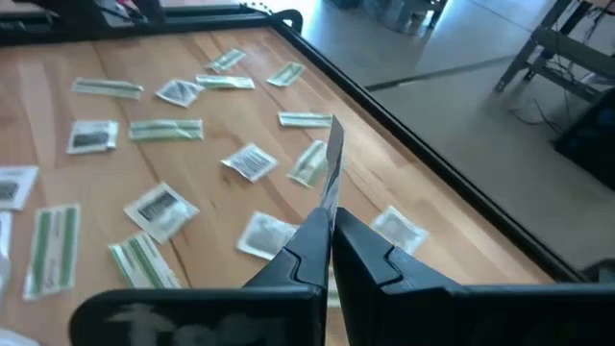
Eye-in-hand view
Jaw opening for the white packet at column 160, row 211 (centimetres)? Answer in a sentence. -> The white packet at column 160, row 211 is roughly 5.1 cm across.
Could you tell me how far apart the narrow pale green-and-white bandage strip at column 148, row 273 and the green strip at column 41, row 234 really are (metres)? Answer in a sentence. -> The real-world distance between the narrow pale green-and-white bandage strip at column 148, row 273 and the green strip at column 41, row 234 is approximately 0.107 m.
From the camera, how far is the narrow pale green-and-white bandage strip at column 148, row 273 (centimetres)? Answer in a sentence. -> From the lens, the narrow pale green-and-white bandage strip at column 148, row 273 is about 28.1 cm away.
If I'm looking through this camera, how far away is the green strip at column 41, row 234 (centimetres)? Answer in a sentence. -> The depth of the green strip at column 41, row 234 is 28.6 cm.
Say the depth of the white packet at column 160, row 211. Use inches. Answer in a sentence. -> The camera sees the white packet at column 160, row 211 at a depth of 12.9 in.
